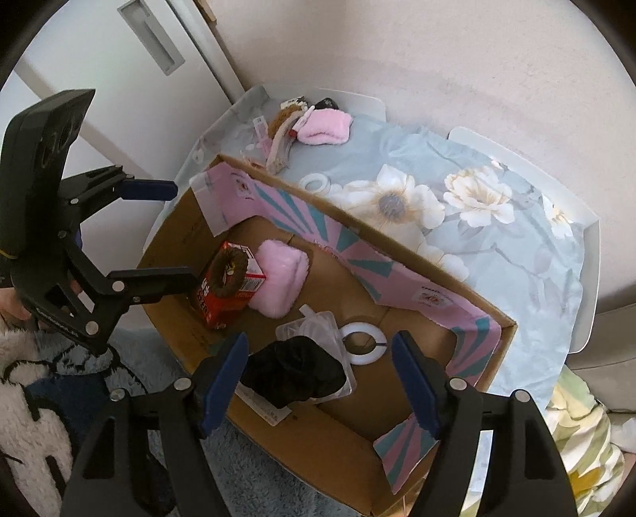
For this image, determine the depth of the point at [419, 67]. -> Approx. 20 centimeters
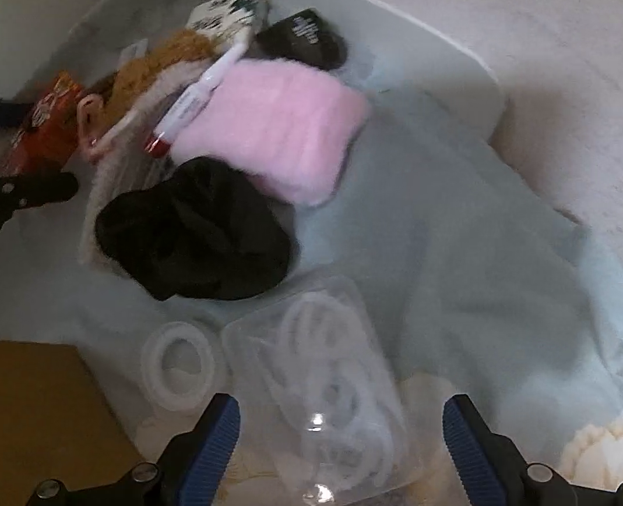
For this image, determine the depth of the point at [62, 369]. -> Approx. 19 centimeters
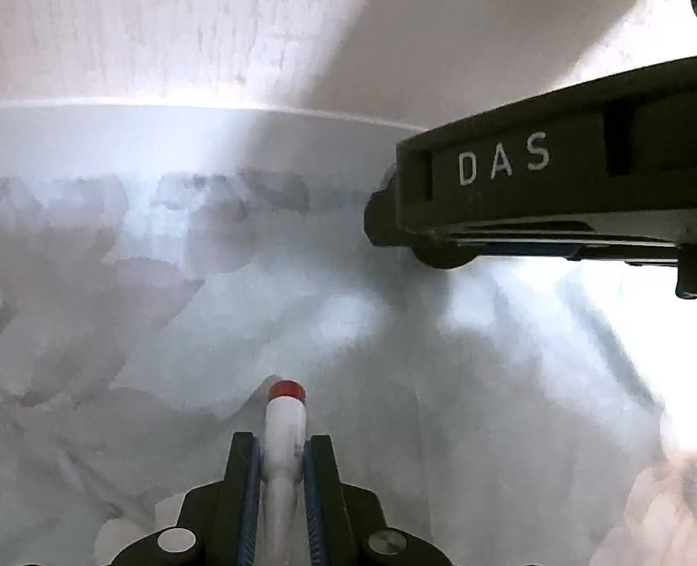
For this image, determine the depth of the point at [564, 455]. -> Approx. 19 centimeters
